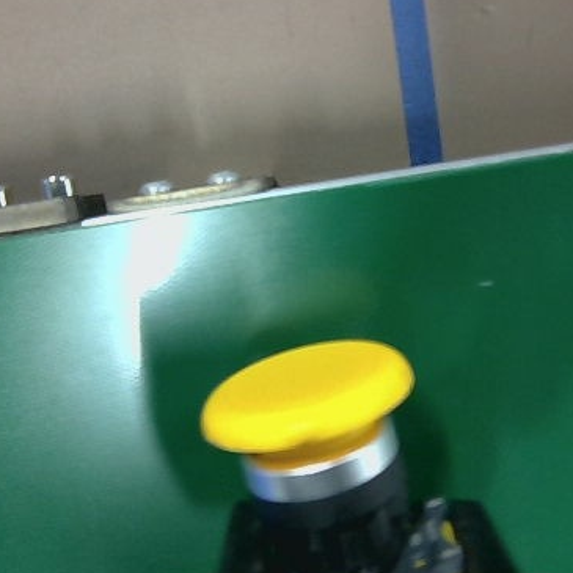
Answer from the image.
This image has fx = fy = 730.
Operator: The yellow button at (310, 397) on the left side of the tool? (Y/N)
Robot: Y
